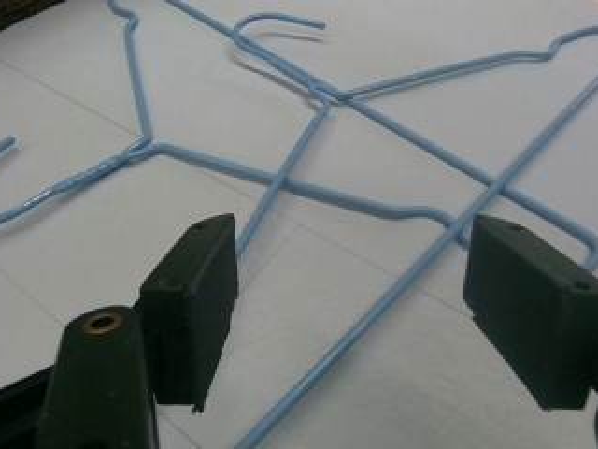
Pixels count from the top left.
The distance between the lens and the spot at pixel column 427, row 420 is 13 centimeters.
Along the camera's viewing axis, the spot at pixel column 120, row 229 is 19 centimeters out.
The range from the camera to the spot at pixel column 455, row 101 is 24 centimeters.
